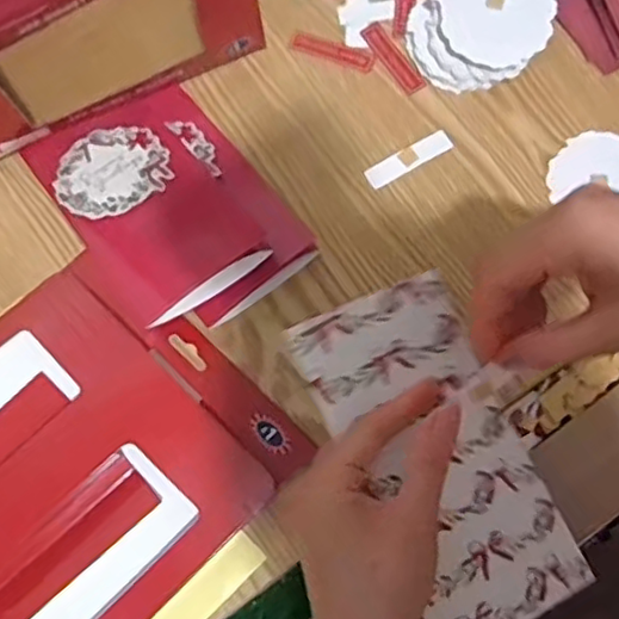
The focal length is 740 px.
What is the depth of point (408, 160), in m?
0.471
